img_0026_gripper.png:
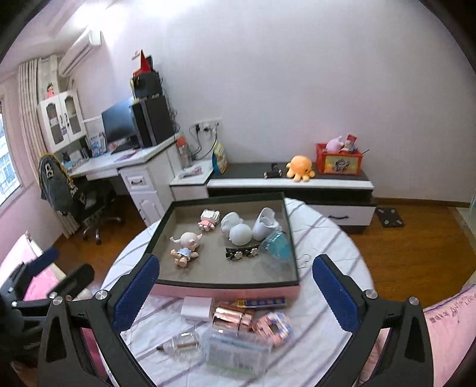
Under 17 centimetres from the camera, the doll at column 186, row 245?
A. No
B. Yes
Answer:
A
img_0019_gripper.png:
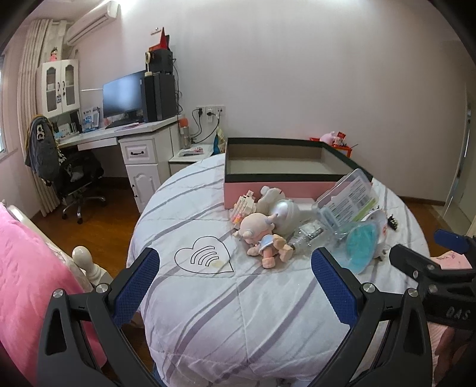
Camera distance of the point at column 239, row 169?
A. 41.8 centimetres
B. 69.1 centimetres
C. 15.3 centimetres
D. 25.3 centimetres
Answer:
A
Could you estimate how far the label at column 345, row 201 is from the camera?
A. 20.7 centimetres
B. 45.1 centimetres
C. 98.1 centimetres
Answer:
A
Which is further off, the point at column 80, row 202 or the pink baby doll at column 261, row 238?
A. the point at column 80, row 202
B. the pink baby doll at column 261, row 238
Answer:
A
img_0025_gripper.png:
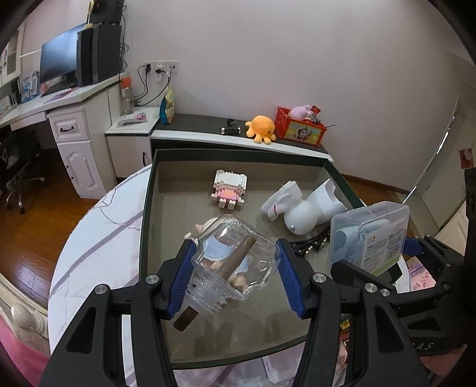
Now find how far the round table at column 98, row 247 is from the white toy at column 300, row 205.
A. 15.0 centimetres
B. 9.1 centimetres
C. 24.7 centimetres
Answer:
C
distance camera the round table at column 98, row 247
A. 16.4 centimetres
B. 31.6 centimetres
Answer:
A
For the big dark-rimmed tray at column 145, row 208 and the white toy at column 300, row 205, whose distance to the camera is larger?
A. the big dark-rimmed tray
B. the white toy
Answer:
B
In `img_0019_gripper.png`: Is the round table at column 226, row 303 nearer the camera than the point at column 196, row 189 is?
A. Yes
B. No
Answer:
A
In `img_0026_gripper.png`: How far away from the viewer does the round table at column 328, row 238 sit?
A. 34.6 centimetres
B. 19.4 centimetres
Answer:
A
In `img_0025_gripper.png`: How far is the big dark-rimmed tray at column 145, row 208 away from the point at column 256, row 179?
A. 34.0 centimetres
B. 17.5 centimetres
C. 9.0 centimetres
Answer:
B
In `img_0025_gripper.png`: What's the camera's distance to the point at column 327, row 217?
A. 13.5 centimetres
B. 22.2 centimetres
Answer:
B
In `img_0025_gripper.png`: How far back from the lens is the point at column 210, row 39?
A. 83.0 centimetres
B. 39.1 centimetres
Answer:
A
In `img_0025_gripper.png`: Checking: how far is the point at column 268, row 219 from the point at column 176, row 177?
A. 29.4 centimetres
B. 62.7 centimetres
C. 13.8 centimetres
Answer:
C
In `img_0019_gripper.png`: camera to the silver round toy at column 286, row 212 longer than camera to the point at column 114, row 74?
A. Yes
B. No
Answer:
B
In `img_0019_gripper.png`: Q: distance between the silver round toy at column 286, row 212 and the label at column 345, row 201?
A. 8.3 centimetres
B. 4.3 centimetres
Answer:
A
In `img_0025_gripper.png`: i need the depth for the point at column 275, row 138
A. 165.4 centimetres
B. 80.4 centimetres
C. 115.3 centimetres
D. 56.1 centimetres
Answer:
C
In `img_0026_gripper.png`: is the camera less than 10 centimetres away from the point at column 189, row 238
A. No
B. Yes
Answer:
A
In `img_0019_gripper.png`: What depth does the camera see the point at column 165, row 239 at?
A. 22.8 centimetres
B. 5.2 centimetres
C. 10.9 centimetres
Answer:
A
